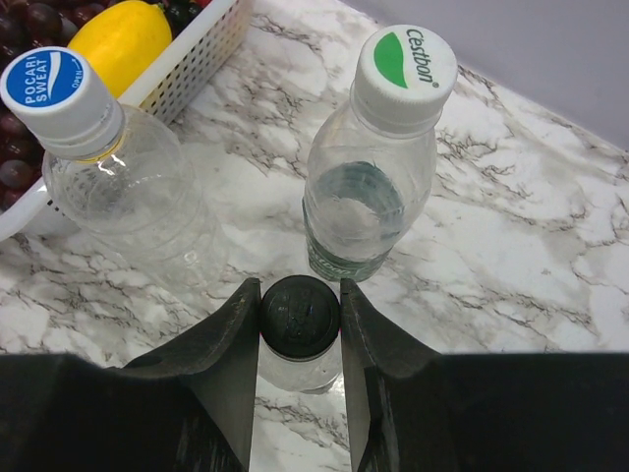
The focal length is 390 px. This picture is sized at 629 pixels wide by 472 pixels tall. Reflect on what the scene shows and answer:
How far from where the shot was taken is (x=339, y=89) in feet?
1.298

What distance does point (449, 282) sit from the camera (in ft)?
1.099

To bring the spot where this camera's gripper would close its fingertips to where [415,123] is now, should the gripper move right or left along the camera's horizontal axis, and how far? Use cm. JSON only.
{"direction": "right", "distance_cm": 3.8}

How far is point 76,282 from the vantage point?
0.315 meters

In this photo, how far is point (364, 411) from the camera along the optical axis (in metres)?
0.078

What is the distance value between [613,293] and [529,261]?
8.0 cm

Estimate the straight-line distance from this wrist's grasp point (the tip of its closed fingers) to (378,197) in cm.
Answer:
5.5

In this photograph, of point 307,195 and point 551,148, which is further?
point 551,148

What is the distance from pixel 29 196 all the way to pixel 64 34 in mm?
132

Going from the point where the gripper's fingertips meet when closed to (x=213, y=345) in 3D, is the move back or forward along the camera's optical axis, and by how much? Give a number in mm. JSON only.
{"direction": "back", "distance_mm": 63}

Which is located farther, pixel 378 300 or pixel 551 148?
pixel 551 148

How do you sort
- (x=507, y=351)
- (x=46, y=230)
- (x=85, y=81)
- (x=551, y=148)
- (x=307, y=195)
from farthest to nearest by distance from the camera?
1. (x=551, y=148)
2. (x=507, y=351)
3. (x=46, y=230)
4. (x=307, y=195)
5. (x=85, y=81)

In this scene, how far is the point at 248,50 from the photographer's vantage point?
405 millimetres

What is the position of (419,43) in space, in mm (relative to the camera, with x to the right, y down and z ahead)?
(33, -62, 123)

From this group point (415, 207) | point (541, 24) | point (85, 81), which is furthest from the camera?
point (541, 24)

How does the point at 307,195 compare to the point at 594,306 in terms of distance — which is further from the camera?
the point at 594,306

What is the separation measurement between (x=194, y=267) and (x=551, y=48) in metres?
0.375

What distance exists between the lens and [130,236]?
184 millimetres

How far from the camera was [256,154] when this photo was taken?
0.365 metres

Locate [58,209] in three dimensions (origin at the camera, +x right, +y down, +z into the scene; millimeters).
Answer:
(-188, -20, 278)

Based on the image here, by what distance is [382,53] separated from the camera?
121 mm

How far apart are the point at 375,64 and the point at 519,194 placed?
305mm

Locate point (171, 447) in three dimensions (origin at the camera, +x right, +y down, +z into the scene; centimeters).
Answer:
(-2.3, 3.3, 6.1)

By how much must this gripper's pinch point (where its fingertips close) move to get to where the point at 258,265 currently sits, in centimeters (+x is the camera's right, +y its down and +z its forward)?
(-4.4, 0.3, 18.1)

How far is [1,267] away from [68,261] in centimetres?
5.3

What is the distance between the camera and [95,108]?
13.5 cm

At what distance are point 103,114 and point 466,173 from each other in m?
0.323
